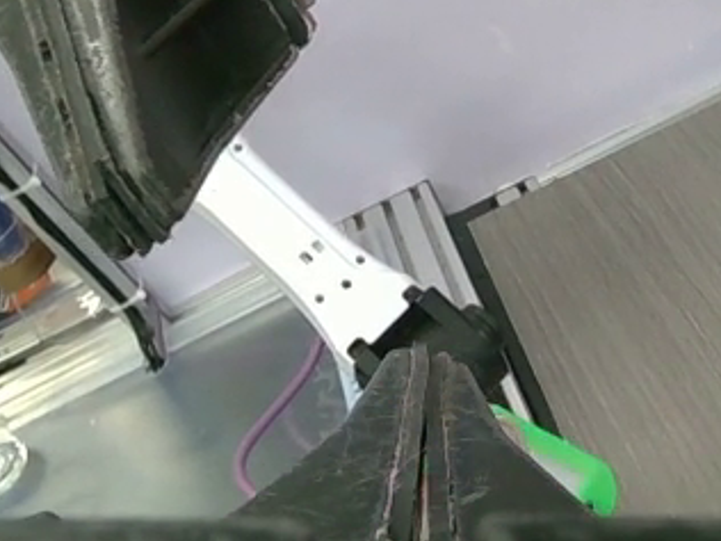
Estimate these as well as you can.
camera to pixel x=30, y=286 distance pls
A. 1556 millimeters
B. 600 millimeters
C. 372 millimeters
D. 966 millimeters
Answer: D
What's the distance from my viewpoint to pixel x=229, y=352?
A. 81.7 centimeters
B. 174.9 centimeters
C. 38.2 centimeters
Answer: A
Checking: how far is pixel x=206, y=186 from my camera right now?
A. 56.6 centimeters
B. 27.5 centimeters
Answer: A
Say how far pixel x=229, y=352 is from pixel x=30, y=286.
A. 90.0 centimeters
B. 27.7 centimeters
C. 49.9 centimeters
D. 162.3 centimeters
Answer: B
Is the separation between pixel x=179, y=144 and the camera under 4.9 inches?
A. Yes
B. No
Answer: B
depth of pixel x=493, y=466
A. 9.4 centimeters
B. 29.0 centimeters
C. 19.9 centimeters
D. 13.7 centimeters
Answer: A
